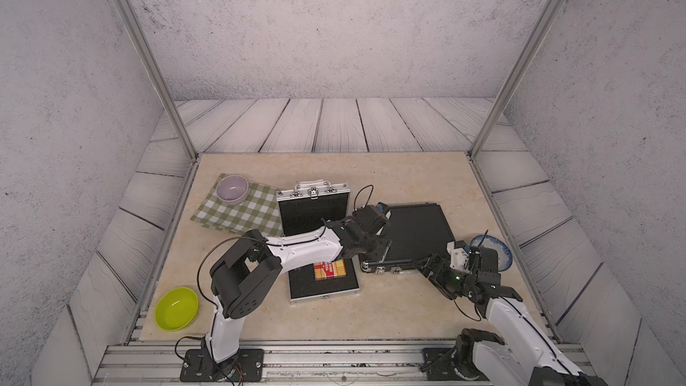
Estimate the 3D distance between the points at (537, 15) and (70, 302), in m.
1.406
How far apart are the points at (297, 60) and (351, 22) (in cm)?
20.2
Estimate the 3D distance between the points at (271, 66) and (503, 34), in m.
0.728
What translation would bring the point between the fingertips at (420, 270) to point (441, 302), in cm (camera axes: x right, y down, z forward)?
5.1, 8.3, -2.6
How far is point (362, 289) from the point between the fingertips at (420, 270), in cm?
18.0
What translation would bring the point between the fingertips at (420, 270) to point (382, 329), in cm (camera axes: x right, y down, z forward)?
-12.5, 14.1, -6.5
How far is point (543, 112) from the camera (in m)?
0.892
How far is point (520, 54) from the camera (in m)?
0.938
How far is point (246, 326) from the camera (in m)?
0.820
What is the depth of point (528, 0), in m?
0.836
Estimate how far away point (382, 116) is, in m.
1.137
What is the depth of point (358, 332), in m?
0.802
